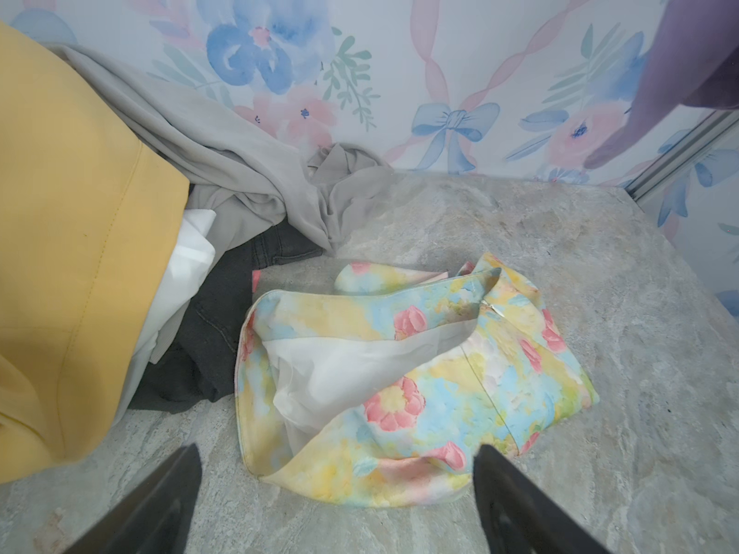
<question>Depth-wise, the spot at pixel (89, 186) or the pastel floral cloth at pixel (403, 384): which comes first?</question>
<answer>spot at pixel (89, 186)</answer>
<question>From the camera, how far is the spot at pixel (190, 391)? Report lengths in millimeters. Leave out the unit.</question>
<answer>247</answer>
<question>Who's closer to the camera, the spot at pixel (307, 189) or the dark cloth at pixel (207, 336)?</question>
<answer>dark cloth at pixel (207, 336)</answer>
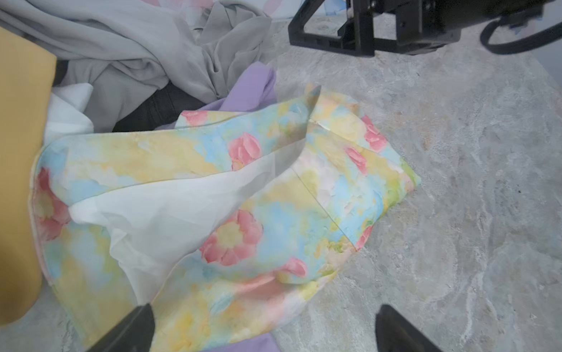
<question>Depth-wise, the pastel floral cloth at pixel (260, 198) or the spot at pixel (354, 184): which comes first?</question>
<answer>pastel floral cloth at pixel (260, 198)</answer>
<question>From the camera, how far is the spot at pixel (148, 188)? Report lengths in millimeters. Leave out the unit.</question>
<answer>164</answer>
<question>Who's closer to the camera, the spot at pixel (146, 77) or the spot at pixel (400, 109)?</question>
<answer>spot at pixel (146, 77)</answer>
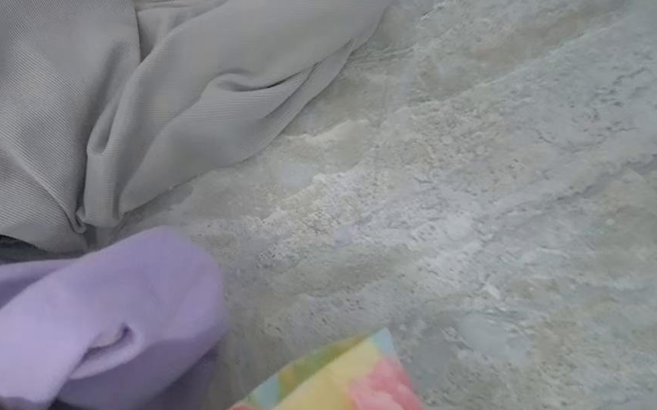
<question>Depth-wise, the spot at pixel (166, 37) or the lilac cloth at pixel (79, 317): which comes first?</question>
<answer>lilac cloth at pixel (79, 317)</answer>
<question>From the camera, how far is the spot at pixel (516, 256)? Report lengths in millimeters. Leave out the unit.</question>
<answer>230</answer>
<question>Who's closer to the camera, the spot at pixel (492, 381) or the spot at pixel (1, 175)?</question>
<answer>spot at pixel (1, 175)</answer>
